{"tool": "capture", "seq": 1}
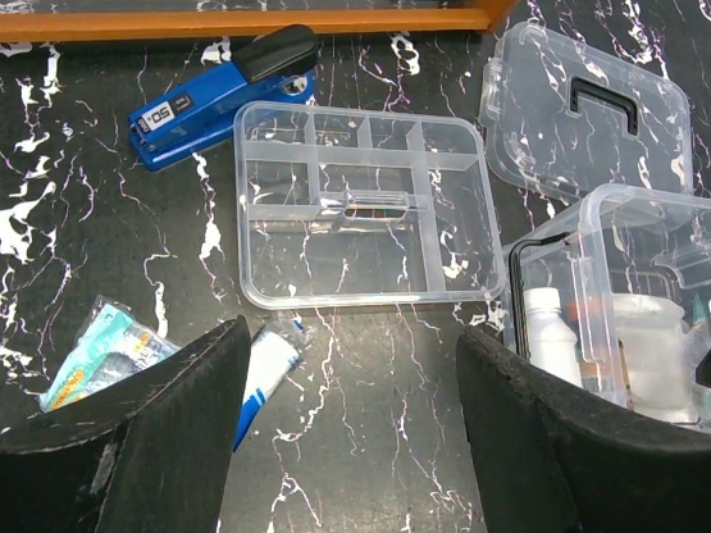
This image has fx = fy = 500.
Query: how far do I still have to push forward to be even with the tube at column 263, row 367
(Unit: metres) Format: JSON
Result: {"result_m": 0.078}
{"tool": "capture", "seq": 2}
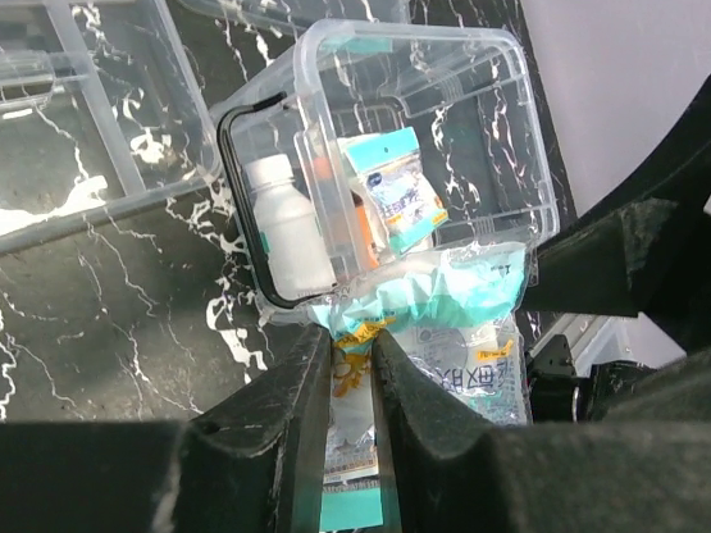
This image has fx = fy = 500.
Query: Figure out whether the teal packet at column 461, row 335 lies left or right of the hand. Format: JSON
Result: {"result": "right"}
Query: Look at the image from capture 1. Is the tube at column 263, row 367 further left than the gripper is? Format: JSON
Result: {"result": true}
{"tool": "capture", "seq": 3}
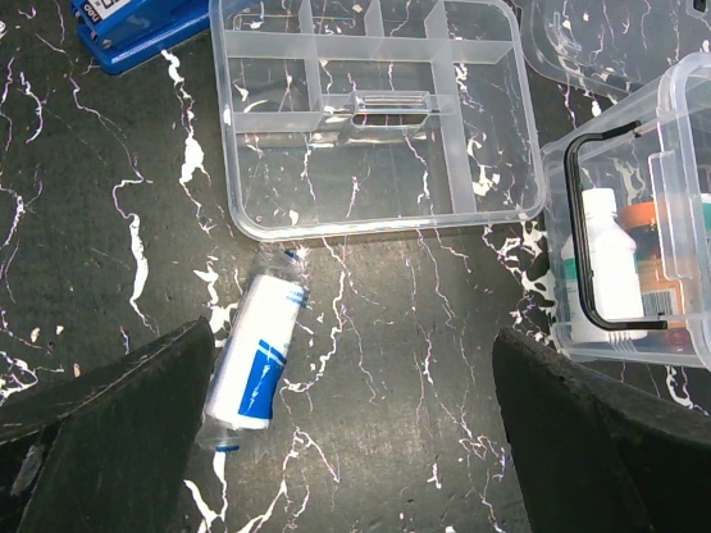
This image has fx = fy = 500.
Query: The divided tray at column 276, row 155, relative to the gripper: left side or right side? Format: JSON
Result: {"result": "left"}
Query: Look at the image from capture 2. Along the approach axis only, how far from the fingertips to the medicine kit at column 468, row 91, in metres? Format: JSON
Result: {"result_m": 0.294}
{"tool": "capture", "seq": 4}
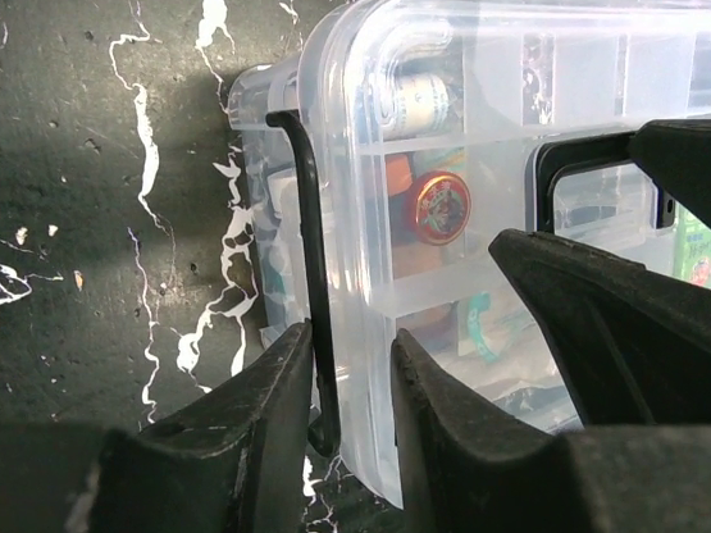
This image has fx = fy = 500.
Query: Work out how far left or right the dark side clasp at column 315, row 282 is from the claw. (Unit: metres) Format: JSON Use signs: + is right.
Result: {"right_m": -0.009}
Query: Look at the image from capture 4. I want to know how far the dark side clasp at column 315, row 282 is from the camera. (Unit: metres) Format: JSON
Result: {"result_m": 0.140}
